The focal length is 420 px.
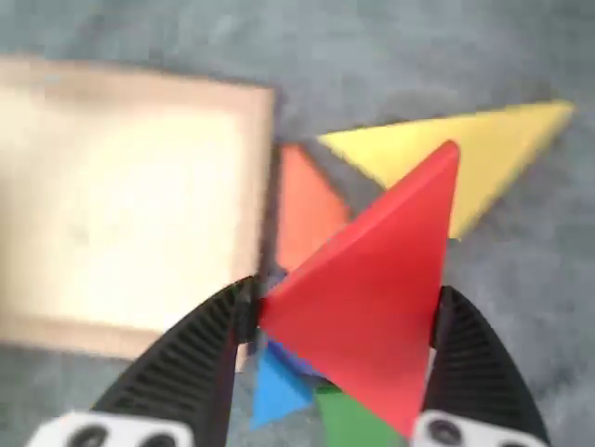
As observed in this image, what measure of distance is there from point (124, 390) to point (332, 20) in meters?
0.144

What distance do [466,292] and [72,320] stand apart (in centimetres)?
17.9

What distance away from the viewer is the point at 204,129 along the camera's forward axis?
17.1 centimetres

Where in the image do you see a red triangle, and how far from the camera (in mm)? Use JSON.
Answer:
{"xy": [363, 299], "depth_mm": 116}

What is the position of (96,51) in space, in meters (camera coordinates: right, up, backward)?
(-0.077, 0.066, -0.167)

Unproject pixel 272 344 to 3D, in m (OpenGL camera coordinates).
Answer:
(-0.009, -0.055, -0.187)

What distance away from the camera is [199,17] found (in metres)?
0.163

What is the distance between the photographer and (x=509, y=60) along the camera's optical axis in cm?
16.6

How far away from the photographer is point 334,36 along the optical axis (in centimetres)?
16.5

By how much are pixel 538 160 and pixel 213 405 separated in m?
0.161

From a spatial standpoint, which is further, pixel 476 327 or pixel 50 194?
pixel 50 194

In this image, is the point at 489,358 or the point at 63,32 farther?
the point at 63,32

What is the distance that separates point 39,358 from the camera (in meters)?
0.201

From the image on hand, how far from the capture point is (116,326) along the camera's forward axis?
196 mm

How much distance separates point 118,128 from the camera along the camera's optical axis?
0.173 metres

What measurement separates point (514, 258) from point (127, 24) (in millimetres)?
187

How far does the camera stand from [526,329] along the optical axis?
19.4 centimetres

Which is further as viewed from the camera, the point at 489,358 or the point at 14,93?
the point at 14,93

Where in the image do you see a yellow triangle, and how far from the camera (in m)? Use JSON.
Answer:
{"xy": [483, 150], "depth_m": 0.169}
